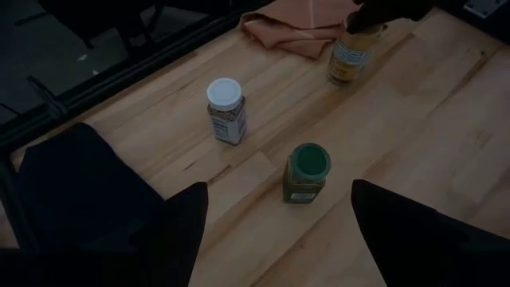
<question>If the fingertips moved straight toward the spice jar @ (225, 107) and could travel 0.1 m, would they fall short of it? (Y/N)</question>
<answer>Y</answer>
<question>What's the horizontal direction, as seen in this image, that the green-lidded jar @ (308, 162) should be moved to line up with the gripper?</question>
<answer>left</answer>
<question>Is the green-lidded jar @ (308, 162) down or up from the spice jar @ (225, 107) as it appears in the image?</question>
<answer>down</answer>
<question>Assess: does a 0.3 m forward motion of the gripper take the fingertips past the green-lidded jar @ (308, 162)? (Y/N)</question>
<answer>Y</answer>
